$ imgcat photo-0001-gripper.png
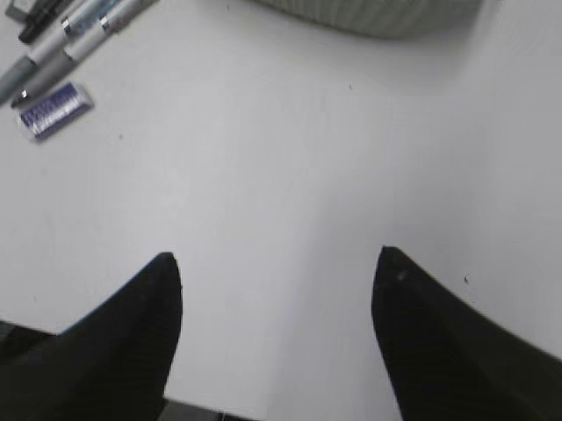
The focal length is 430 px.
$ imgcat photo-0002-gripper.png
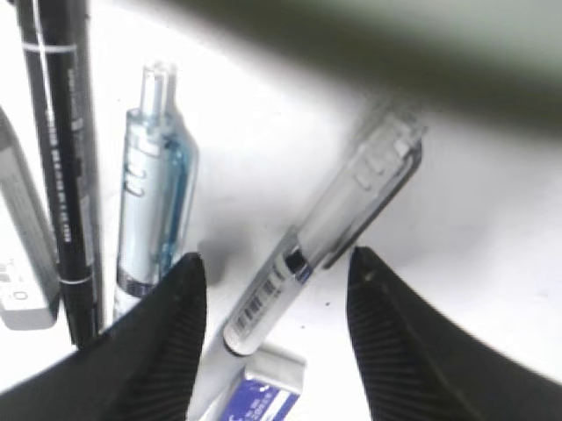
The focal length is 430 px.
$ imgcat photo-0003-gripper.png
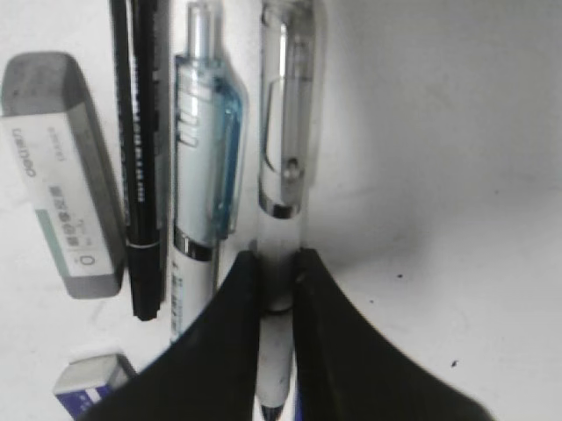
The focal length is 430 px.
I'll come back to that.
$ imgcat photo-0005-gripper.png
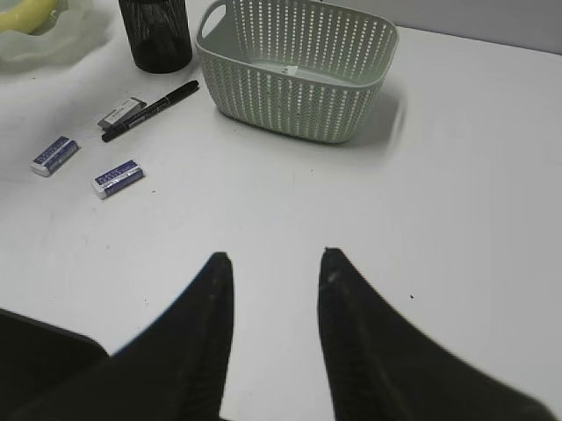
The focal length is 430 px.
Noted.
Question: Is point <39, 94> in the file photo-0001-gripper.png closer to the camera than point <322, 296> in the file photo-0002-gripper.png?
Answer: no

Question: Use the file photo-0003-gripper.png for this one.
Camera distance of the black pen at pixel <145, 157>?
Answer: 10.2 centimetres

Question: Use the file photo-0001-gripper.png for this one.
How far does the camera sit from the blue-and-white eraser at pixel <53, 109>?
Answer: 29.3 centimetres

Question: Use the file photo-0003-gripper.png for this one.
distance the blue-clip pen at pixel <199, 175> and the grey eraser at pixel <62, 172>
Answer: 3.1 centimetres

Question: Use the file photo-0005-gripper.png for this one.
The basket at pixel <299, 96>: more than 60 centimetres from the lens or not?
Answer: no

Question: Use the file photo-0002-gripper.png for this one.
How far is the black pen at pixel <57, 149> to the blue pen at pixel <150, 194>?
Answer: 2.3 centimetres

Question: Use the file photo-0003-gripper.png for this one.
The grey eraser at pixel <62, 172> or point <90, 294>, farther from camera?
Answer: point <90, 294>

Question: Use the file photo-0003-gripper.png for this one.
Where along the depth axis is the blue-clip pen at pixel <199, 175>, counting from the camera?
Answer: 10.3 centimetres

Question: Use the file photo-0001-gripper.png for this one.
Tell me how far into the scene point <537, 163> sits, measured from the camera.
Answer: 30.7 centimetres

